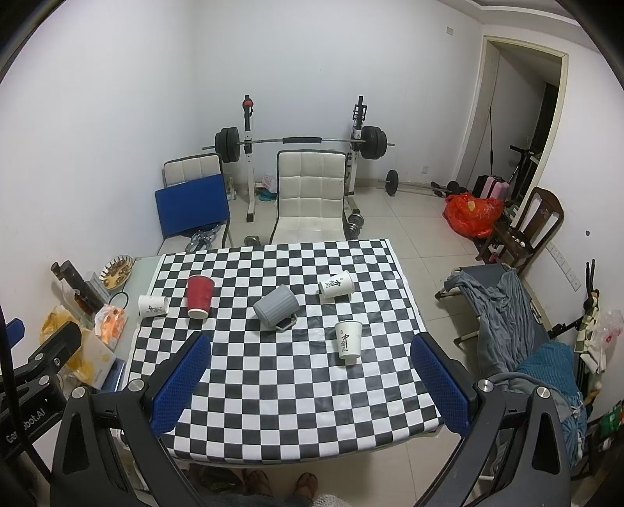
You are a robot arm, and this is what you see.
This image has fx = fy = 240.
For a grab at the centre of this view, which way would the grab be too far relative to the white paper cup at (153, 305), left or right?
right
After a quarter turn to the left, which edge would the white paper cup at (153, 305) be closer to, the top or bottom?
bottom
